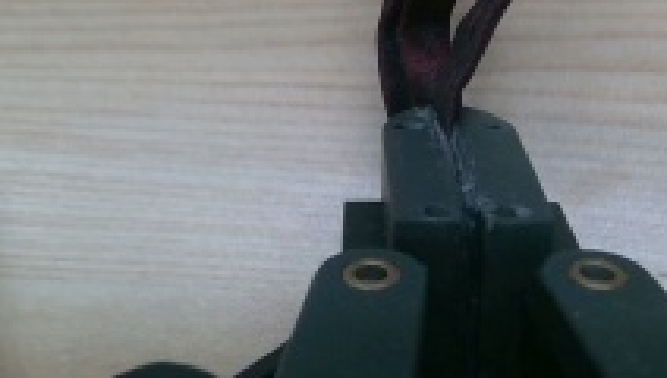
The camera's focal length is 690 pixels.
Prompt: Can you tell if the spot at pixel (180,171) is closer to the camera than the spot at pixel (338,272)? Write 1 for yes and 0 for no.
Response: 0

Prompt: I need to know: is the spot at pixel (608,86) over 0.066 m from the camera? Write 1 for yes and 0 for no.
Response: 1

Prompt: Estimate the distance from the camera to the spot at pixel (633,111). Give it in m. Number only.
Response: 0.123

